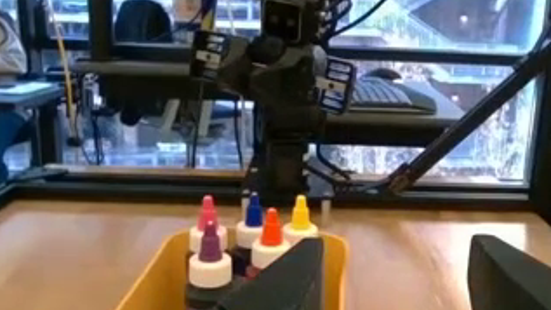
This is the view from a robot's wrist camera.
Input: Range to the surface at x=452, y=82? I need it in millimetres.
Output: 3360 mm
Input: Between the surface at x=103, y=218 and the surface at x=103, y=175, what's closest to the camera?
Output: the surface at x=103, y=218
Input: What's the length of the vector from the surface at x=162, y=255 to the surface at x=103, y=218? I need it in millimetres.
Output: 312 mm
